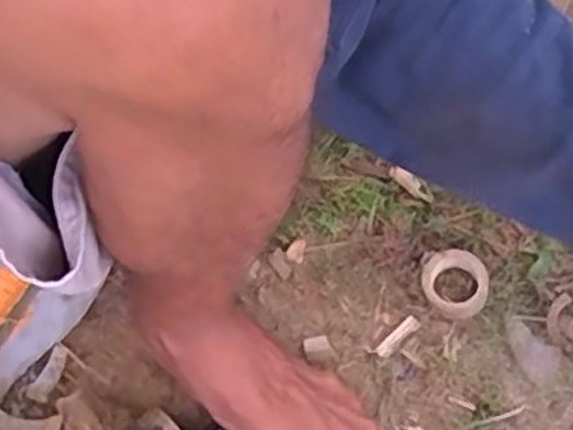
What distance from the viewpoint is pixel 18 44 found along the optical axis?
0.228 metres

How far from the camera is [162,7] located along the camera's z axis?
0.218 metres

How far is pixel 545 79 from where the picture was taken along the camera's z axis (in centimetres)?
40.0

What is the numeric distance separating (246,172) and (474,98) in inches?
6.14

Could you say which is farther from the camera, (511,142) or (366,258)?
(366,258)

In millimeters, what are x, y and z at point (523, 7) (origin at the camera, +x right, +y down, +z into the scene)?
(117, -102, 407)

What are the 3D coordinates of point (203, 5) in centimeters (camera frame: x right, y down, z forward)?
(-2.2, -5.5, 22.0)

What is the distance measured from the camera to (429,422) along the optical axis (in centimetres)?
64.6

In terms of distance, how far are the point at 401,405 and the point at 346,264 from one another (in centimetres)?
13.1

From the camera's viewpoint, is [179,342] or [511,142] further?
[179,342]

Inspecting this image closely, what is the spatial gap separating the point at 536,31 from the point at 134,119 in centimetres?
22.4

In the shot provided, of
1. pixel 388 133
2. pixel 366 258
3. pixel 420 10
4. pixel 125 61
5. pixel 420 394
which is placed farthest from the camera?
pixel 366 258

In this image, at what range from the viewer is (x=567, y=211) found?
428mm

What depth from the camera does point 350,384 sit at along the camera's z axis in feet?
2.197

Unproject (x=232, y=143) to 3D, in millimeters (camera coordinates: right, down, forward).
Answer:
(-18, -24, 288)

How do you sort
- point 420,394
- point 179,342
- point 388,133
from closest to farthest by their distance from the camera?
1. point 388,133
2. point 179,342
3. point 420,394

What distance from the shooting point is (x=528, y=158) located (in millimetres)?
419

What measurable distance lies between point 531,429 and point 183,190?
42.2 centimetres

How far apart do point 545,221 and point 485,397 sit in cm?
24.2

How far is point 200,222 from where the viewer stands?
0.351 meters

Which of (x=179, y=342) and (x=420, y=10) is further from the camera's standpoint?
(x=179, y=342)

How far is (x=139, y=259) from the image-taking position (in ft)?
1.279

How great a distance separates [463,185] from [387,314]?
25.5 cm
